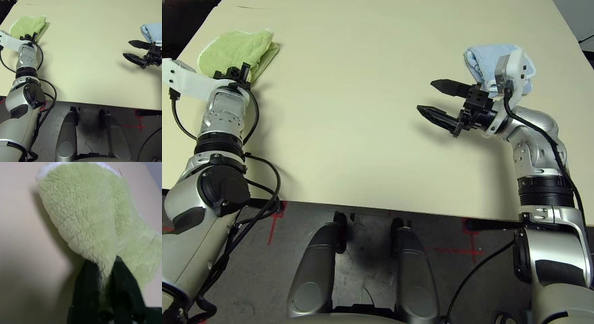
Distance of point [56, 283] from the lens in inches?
About 4.7 inches.
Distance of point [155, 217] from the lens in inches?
About 18.0 inches.
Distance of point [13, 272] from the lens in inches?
About 4.0 inches.
